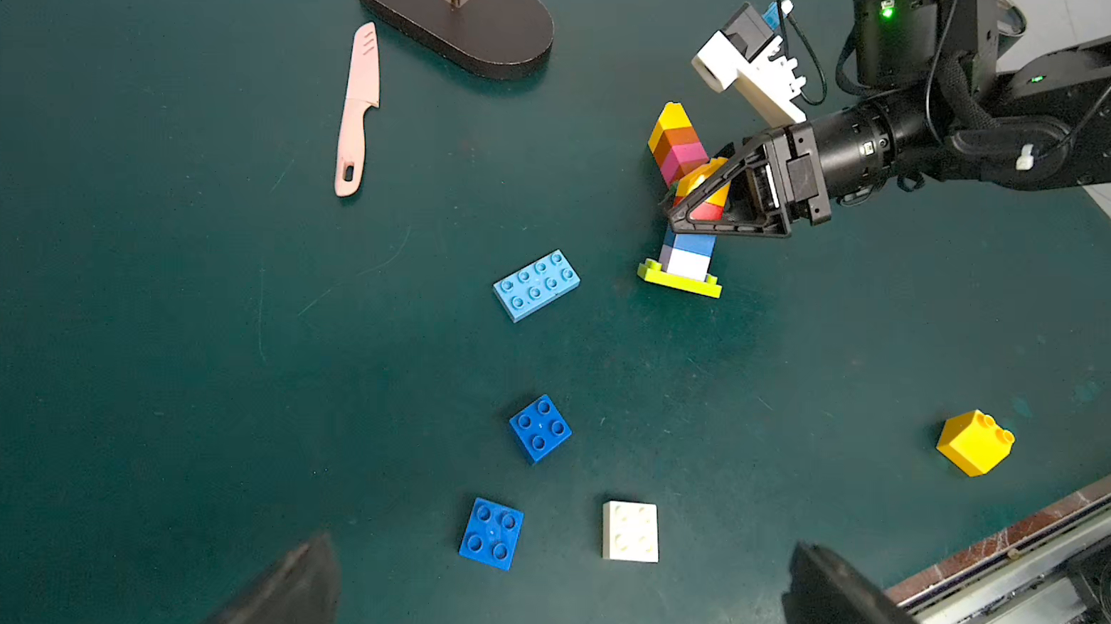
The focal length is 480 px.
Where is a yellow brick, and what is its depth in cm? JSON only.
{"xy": [976, 442], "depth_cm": 36.7}
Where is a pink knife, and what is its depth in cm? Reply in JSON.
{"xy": [364, 77], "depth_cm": 44.2}
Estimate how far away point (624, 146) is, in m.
0.47
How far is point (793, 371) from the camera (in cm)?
39.3
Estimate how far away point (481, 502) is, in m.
0.30
